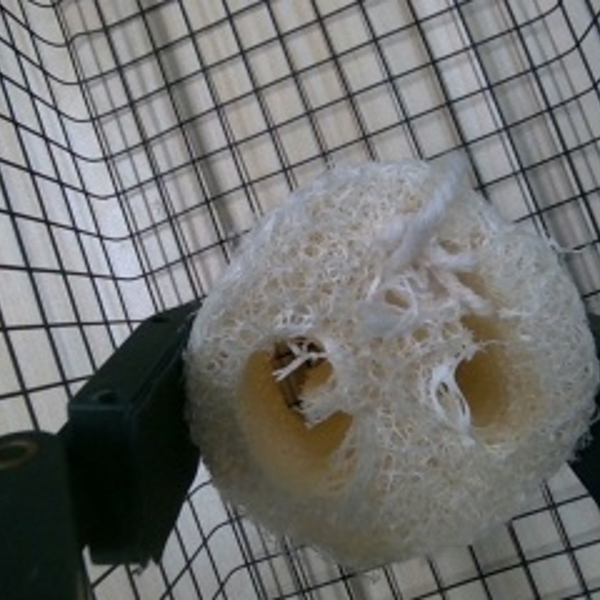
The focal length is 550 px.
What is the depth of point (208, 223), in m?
0.166
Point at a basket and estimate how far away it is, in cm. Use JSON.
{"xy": [91, 131], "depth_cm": 17.1}
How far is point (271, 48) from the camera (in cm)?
16.3
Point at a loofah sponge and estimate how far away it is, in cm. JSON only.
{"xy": [393, 361], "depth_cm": 7.3}
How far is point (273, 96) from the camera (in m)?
0.163
